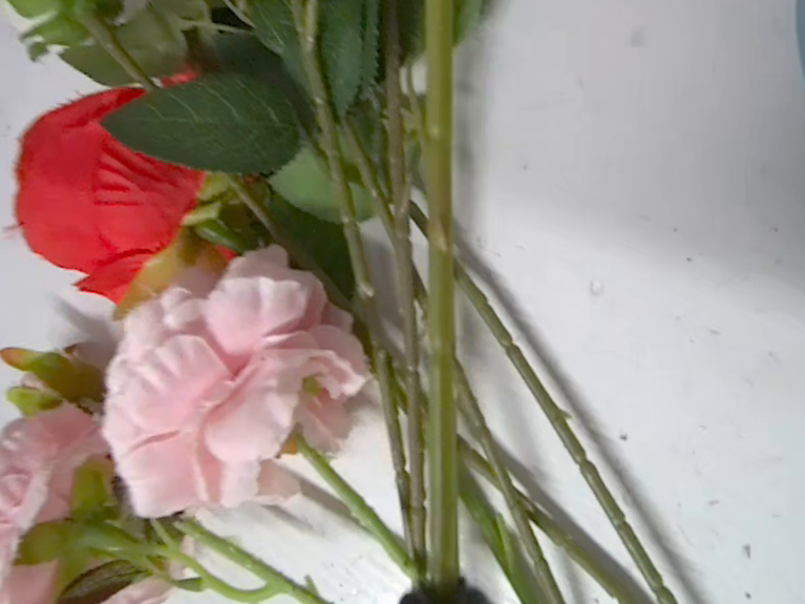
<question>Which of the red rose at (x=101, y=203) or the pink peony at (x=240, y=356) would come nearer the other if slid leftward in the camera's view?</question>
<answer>the pink peony</answer>
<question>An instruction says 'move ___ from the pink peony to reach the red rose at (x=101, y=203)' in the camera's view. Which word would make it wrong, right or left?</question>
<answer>right</answer>
